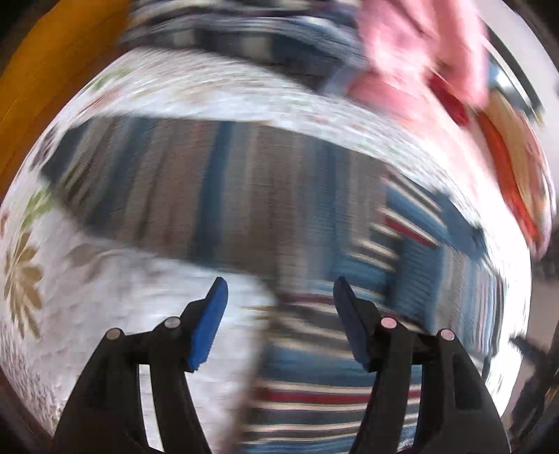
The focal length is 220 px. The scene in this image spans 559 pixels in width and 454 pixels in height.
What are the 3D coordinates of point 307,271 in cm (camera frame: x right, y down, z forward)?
(2.4, 3.6, 18.2)

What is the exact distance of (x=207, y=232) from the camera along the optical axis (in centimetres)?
17.8

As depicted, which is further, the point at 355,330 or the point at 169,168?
the point at 169,168

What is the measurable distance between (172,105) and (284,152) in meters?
0.158

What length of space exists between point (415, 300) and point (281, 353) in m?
0.166

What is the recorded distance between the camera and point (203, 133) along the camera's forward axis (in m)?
0.201

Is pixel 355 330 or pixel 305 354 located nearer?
pixel 355 330

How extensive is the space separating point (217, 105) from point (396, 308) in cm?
31.1

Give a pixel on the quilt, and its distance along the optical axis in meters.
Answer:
(104, 307), 0.138 meters

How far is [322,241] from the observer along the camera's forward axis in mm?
193

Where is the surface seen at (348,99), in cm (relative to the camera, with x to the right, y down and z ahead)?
(10.9, -20.8, 28.5)

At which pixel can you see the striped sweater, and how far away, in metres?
[244, 195], 0.190 metres

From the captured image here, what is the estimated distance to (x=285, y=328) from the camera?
0.168 metres

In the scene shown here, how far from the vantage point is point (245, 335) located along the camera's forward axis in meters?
0.168

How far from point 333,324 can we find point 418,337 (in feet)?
0.389

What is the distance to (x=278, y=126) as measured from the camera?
0.229m

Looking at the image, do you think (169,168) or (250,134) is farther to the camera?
(250,134)

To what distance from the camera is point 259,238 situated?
18.4 cm

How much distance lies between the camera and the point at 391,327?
6.9cm
